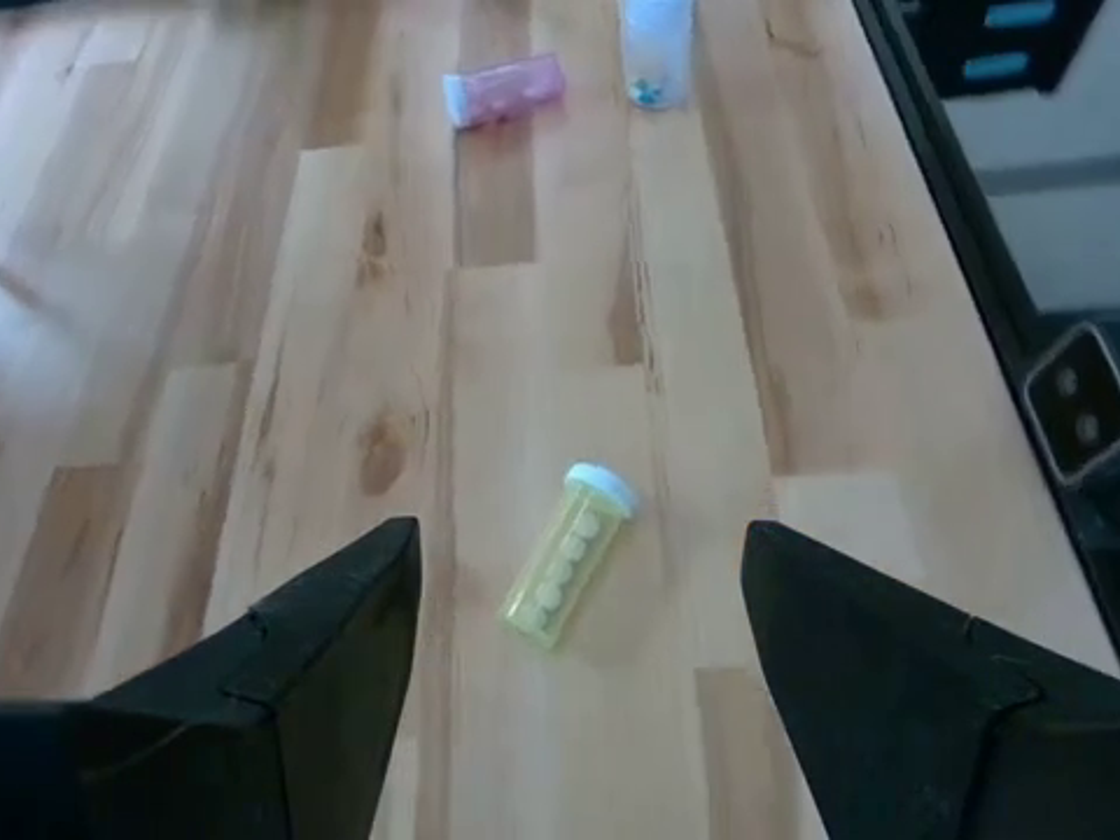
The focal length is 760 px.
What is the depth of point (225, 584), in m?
0.29
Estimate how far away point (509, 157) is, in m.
0.40
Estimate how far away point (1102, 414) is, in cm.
23.6
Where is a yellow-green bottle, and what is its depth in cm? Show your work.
Position in the image: (565, 556)
Endpoints: (518, 631), (612, 473)
Apparent size = √((612 - 518)² + (631 - 473)²) = 184 px
Real size ≈ 6.6 cm
Distance from the camera = focal length × real size / apparent size = 760 × 6.6 / 184 = 27.3 cm
